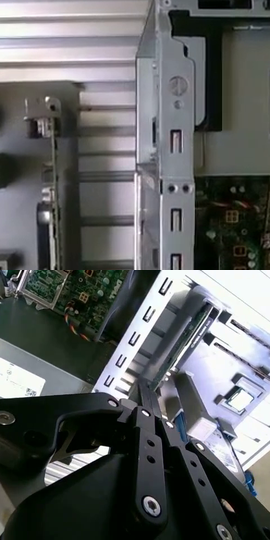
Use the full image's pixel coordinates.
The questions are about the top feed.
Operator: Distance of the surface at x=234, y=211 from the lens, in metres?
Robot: Approx. 0.360 m
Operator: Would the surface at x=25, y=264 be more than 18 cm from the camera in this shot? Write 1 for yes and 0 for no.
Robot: 1
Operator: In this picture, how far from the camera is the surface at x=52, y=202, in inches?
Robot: Approx. 11.6 in
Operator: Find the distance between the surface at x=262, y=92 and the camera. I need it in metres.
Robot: Approx. 0.228 m
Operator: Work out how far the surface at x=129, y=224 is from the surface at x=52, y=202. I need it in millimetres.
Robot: Approx. 102 mm
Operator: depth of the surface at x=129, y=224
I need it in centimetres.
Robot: Approx. 37.7 cm
